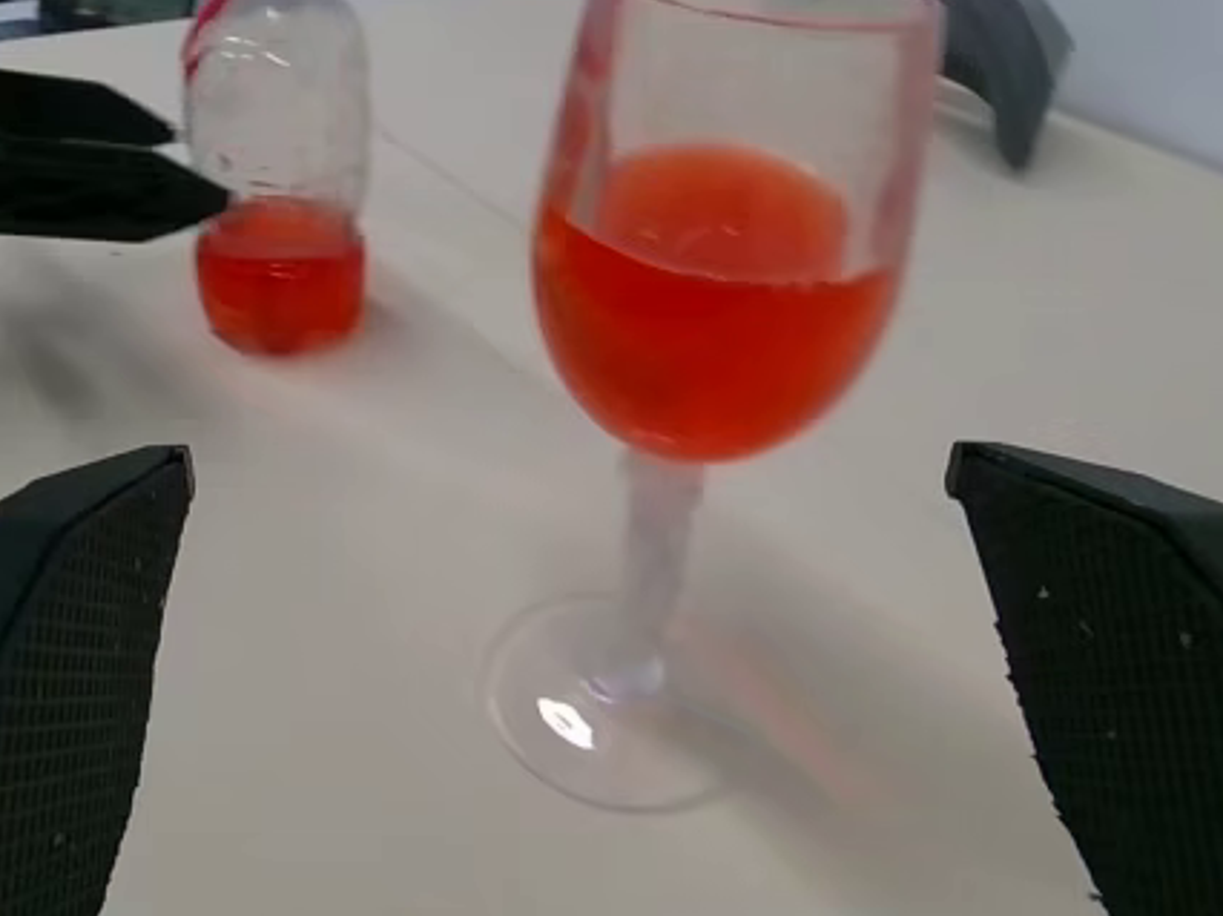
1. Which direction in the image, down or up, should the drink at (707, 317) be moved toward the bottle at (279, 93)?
up
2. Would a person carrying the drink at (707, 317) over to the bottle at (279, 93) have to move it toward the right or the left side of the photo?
left
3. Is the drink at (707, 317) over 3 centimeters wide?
Yep
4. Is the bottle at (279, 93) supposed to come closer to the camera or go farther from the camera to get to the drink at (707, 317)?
closer
